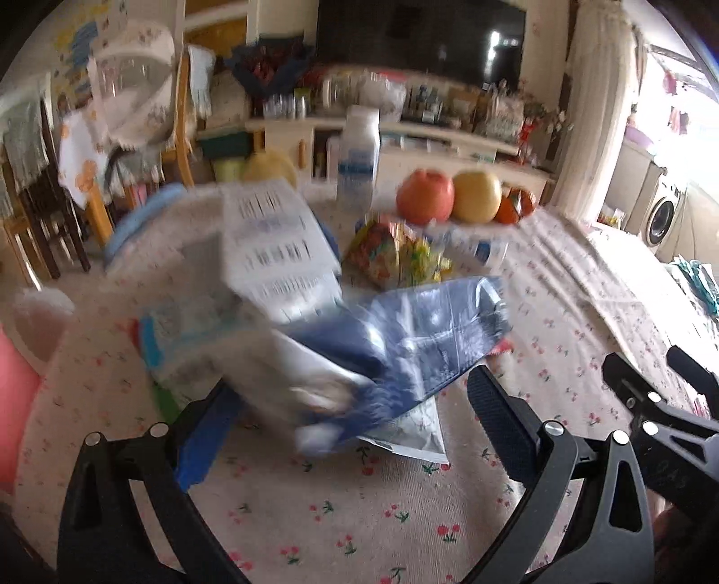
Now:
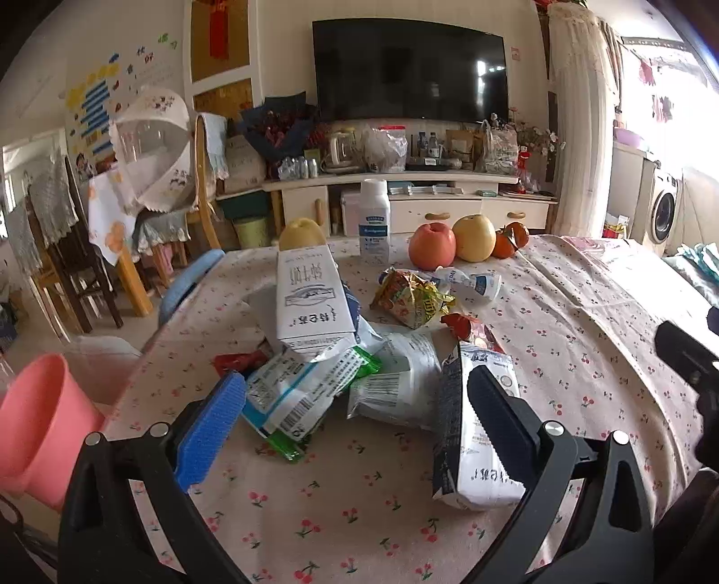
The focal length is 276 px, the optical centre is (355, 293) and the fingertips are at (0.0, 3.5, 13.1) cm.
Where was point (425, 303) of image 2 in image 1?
[413, 266]
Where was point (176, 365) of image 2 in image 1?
[104, 325]
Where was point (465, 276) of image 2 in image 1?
[462, 239]
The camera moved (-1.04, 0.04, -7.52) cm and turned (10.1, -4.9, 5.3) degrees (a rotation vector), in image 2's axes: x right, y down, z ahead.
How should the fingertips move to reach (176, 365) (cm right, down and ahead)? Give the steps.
Match in image 1: (104, 325)
Lens distortion: too large to triangulate
Depth ≈ 26.7 cm
Right of the camera ≈ -21.0 cm
Down from the camera ≈ 8.5 cm
From the fingertips = (right, down, depth) - fingertips = (-21.0, 8.5, 26.7) - (0.0, 3.5, 13.1) = (-21.0, 5.0, 13.6) cm
Between the fingers? no
